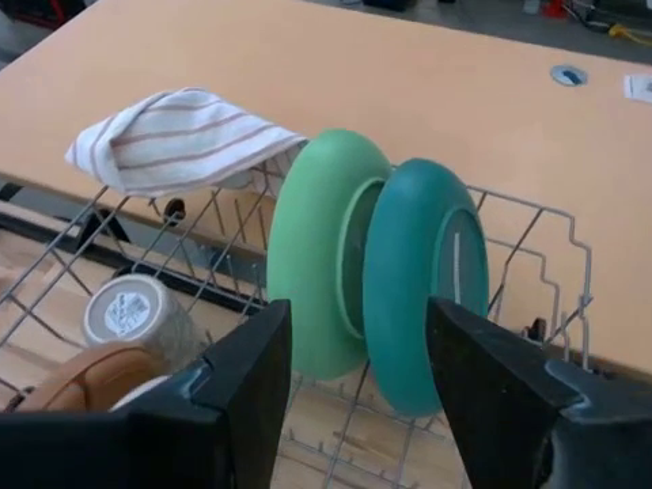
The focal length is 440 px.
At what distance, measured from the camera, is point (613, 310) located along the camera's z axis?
0.58 meters

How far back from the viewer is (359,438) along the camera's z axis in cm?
49.2

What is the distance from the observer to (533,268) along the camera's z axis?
619 mm

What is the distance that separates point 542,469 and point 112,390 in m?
0.36

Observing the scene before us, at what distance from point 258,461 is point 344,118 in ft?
2.53

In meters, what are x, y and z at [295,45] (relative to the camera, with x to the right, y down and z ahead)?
(-0.064, -0.422, 0.936)

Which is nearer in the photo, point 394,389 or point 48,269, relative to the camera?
point 394,389

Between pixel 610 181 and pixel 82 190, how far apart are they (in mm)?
853

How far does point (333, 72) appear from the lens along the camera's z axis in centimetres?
87.9

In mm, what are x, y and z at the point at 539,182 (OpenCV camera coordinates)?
(348, -101, 717)

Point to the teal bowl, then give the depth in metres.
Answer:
(425,283), 0.352 metres

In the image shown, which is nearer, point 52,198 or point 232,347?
point 232,347

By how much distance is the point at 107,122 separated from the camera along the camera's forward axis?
0.49 metres

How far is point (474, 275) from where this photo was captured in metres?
0.44

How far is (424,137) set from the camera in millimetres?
772

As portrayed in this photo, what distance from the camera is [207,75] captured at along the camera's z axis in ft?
2.86

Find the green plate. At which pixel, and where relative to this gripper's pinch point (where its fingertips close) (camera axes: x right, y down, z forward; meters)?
(323, 272), offset (-0.012, 0.004, 0.253)

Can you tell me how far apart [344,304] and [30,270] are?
17.46 inches

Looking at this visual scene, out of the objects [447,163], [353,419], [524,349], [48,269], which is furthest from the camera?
[447,163]
